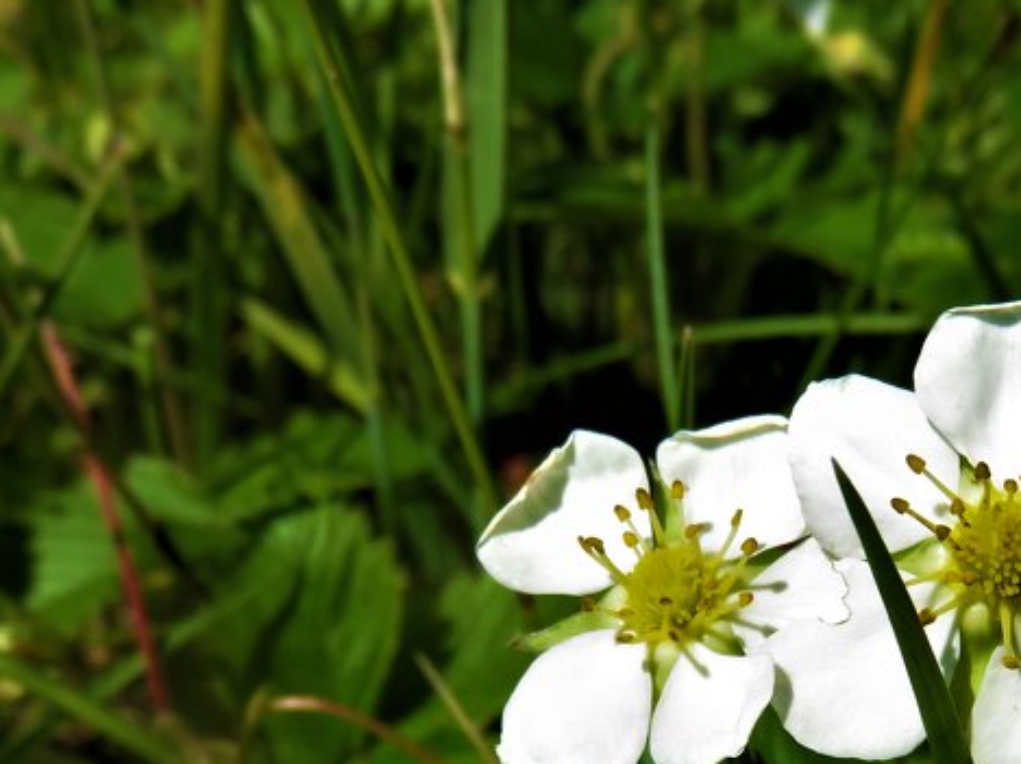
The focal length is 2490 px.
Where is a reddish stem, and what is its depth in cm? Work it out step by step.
Position in the image: (107, 514)
Endpoints: (51, 323), (168, 715)
Apparent size = sqrt((168 - 51)**2 + (715 - 323)**2) = 409 px
Real size ~ 2.3 cm
Depth = focal length * real size / apparent size = 2490 * 2.3 / 409 = 14.0 cm
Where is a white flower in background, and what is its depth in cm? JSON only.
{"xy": [982, 564], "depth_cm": 9.8}
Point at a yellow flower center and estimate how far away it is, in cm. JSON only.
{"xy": [1004, 553], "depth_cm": 9.8}
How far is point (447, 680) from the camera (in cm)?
13.8
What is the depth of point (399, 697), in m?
0.141
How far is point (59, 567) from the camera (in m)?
0.155
